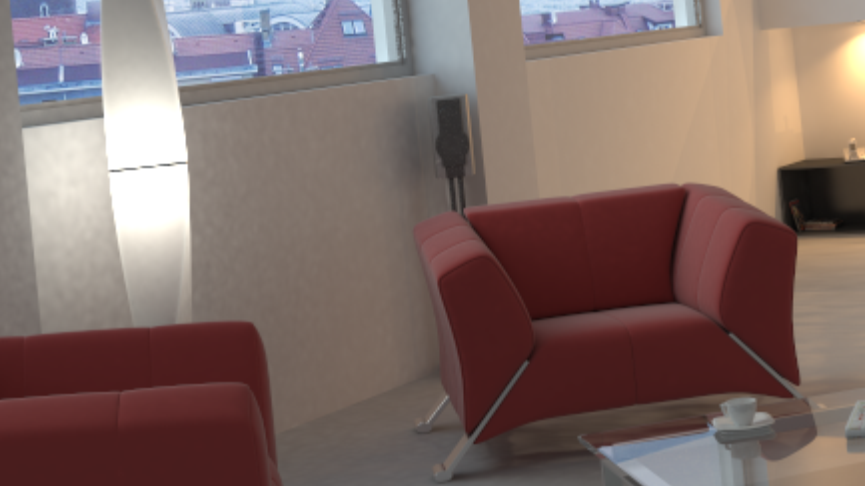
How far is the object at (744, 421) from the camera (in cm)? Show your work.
Edge pixels: (709, 422), (773, 422)
Physical size ≈ 16.3 cm
Size in pixels = 773 - 709 = 64 px
Focal length ≈ 1770 px
Distance from the camera = focal length · physical size / size in pixels = 1770 · 16.3 / 64 = 450.8 cm
